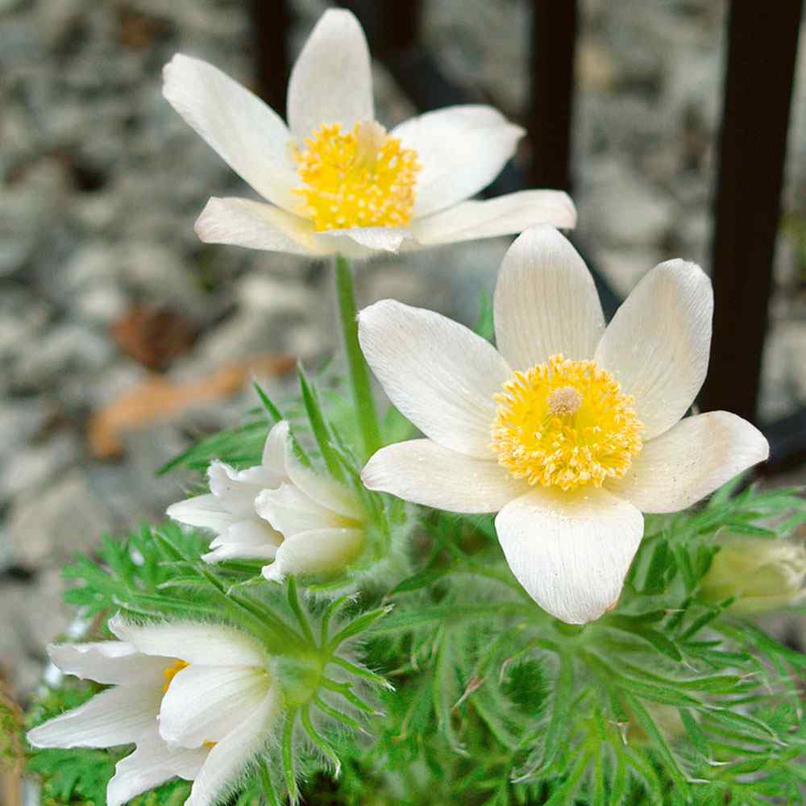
viewer distance to the yellow flower center at pixel (x=565, y=425)	268 millimeters
the hairy green stem at pixel (x=357, y=361) depth value	284 millimeters
the white anemone flower at pixel (x=350, y=158) range from camera	295 millimeters
the white flower petal at pixel (x=662, y=342) distance from viewpoint	264 millimeters
the surface at (x=499, y=440) z-depth	268 millimeters
camera-to-surface at (x=382, y=555) distance	271 millimeters
depth at the surface at (x=368, y=186)	295 millimeters
